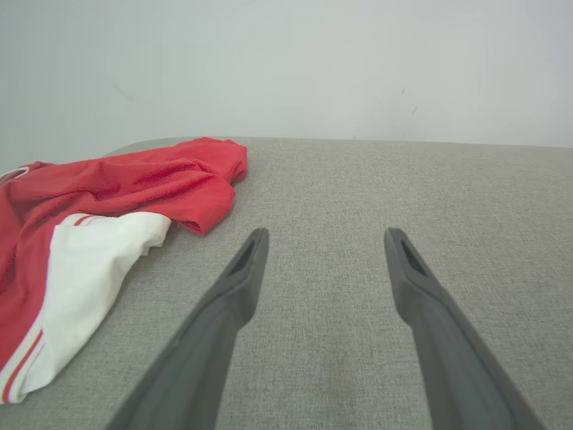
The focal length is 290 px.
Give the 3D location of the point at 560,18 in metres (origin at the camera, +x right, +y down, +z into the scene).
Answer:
(0.494, -0.358, 0.439)

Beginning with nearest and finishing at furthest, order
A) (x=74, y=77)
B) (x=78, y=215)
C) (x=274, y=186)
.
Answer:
(x=78, y=215)
(x=274, y=186)
(x=74, y=77)

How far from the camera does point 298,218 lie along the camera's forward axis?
10.15 inches

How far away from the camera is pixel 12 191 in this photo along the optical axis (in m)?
0.226

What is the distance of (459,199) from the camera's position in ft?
0.883

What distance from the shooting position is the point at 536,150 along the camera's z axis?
1.249ft

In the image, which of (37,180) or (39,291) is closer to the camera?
(39,291)

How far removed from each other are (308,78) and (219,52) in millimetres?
163

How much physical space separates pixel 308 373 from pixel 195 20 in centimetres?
55.8

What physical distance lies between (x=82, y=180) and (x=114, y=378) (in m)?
0.159

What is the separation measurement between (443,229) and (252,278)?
208mm

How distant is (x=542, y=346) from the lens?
0.528ft

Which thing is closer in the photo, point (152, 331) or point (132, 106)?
point (152, 331)

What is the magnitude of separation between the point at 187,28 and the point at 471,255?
554 millimetres

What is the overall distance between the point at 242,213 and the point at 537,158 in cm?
40.0

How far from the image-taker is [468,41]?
477mm

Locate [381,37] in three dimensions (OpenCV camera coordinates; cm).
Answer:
(16.5, -31.5, 48.6)

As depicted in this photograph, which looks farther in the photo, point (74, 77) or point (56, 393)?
point (74, 77)

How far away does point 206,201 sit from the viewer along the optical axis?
0.251m

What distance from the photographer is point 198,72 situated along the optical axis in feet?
1.786

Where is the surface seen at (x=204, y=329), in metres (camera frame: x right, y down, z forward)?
(-0.019, 0.027, 0.070)

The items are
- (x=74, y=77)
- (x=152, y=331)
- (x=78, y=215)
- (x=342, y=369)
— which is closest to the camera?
(x=342, y=369)

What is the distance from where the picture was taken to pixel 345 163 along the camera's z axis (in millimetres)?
342
